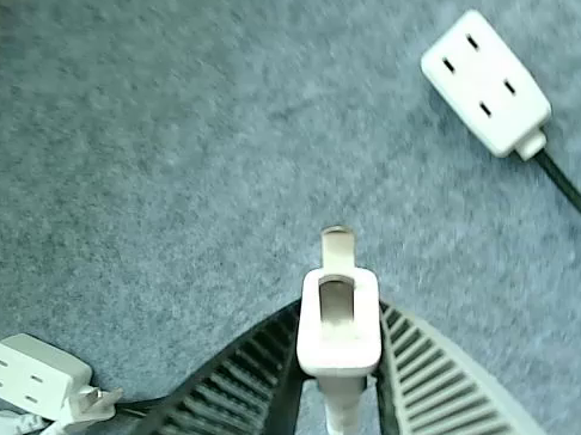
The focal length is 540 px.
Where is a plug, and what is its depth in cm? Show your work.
Position in the image: (470, 66)
Opposite edges: (444, 35), (539, 149)
Span in the image = √((539 - 444)² + (149 - 35)²) = 148 px
True span ≈ 6.0 cm
Distance = focal length · true span / span in the image = 540 · 6.0 / 148 = 21.9 cm
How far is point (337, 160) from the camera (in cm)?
24.4
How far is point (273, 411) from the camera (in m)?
0.093
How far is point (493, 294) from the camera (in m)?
0.239
